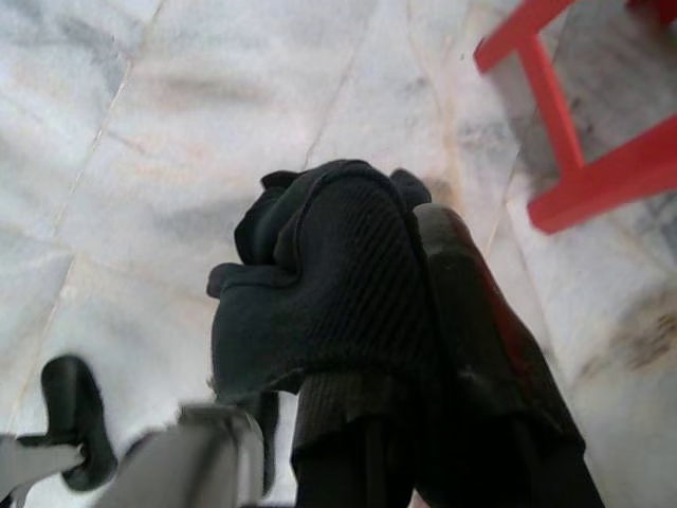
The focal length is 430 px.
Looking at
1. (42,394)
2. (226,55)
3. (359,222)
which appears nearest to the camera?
(359,222)

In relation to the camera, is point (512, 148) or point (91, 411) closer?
point (91, 411)

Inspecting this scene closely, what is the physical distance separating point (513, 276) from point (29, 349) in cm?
73.8

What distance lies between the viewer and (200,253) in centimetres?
64.2

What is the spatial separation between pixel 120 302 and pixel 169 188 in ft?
0.60

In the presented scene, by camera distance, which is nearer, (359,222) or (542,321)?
(359,222)

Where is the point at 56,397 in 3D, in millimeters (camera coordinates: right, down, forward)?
(-371, 194, 562)

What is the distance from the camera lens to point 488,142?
0.70 m

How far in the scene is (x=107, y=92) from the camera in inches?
25.61

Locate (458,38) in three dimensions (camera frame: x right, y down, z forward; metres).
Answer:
(0.199, -0.347, 0.701)

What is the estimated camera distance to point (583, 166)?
1.965 feet

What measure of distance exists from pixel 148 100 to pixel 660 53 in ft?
2.93

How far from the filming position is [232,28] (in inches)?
26.55

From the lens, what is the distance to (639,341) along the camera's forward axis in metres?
0.70

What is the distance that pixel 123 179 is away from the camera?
64.1cm

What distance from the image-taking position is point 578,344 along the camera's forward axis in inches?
27.13

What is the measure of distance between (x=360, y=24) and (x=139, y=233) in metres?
0.48
